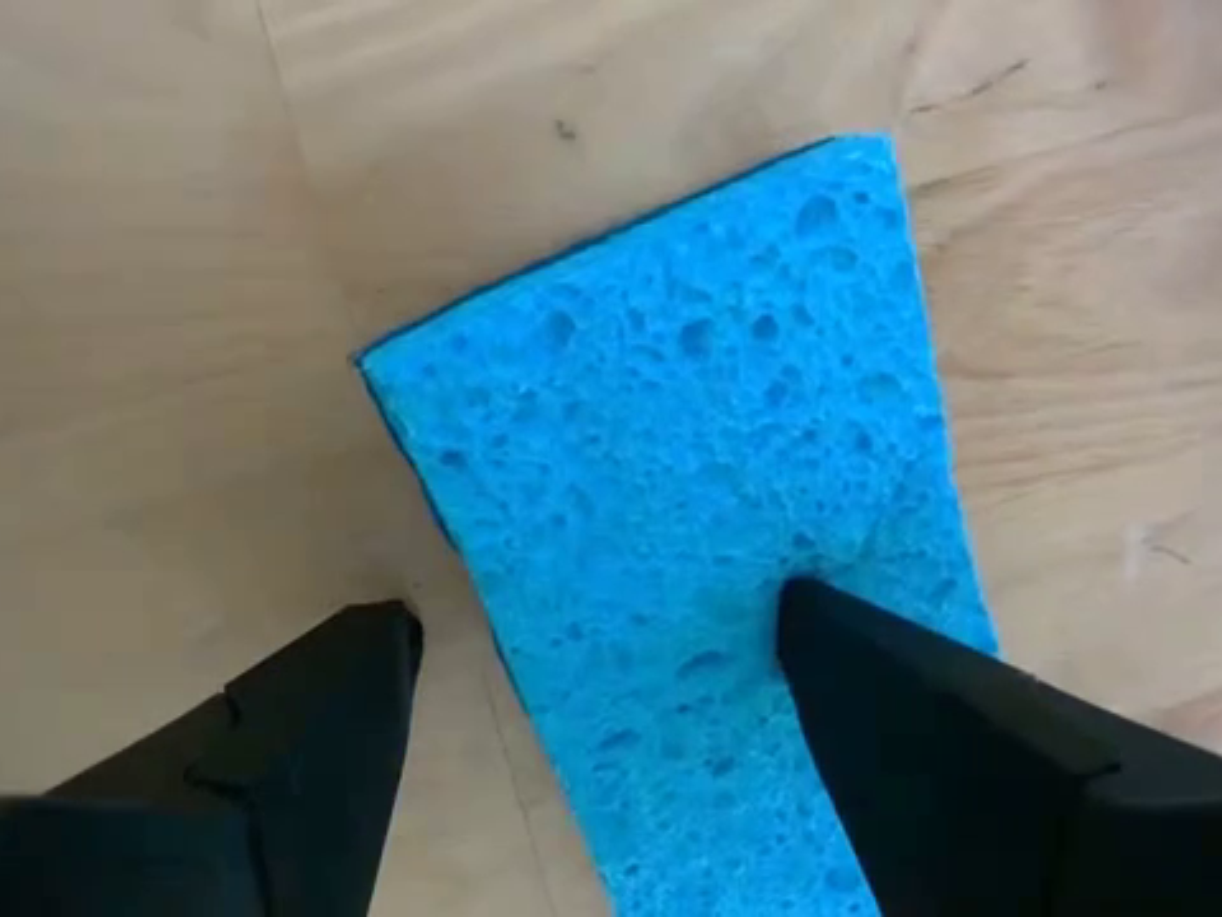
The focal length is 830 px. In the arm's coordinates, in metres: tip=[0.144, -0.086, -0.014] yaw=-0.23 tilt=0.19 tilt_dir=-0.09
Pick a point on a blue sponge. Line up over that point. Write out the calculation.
Blue sponge: pixel (698, 485)
Where the gripper would land: (591, 611)
Gap right in the image: about 0.011 m
Gap up in the image: about 0.020 m
Image right, in the arm's axes = (cos(yaw), sin(yaw)) = (cos(-0.23), sin(-0.23)) = (0.974, -0.228)
Image up, in the arm's axes = (-sin(yaw), cos(yaw)) = (0.228, 0.974)
Move = gap right * image right + gap up * image up = 0.011 * (0.974, -0.228) + 0.020 * (0.228, 0.974) = (0.015, 0.017) m
Goal = tip + move = (0.144, -0.086) + (0.015, 0.017) = (0.159, -0.069) m
Length of the move = sqrt(0.015^2 + 0.017^2) = 0.023 m
Lined up before moving (within 0.02 m)? 0.023 >= 0.02, so no
